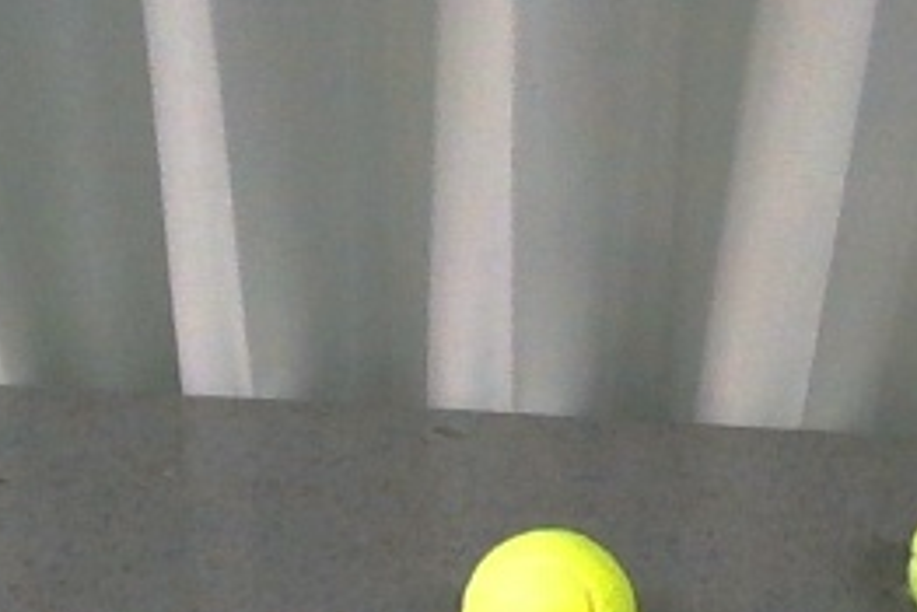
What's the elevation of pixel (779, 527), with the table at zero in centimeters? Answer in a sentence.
It's 0.0 centimeters up.
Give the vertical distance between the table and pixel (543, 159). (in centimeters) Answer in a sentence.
It's 14.4 centimeters up.
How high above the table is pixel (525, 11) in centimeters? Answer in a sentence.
It's 21.3 centimeters up.
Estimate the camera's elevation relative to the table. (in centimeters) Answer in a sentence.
The camera is at 34.3 centimeters.
